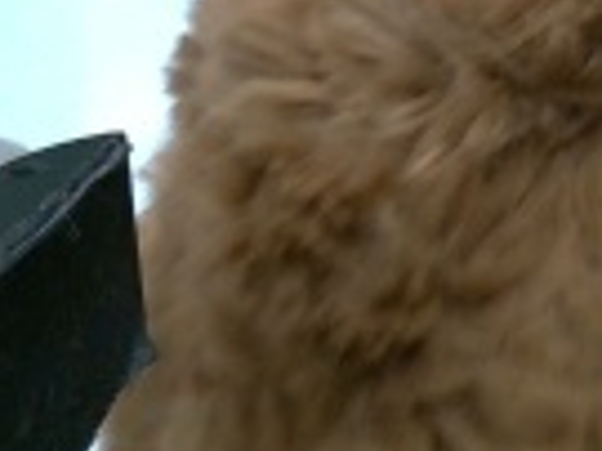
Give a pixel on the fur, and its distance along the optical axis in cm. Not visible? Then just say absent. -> column 519, row 252, 10.0 cm
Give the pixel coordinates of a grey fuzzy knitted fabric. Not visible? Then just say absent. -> absent
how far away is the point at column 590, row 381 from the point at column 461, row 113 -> 3.1 cm
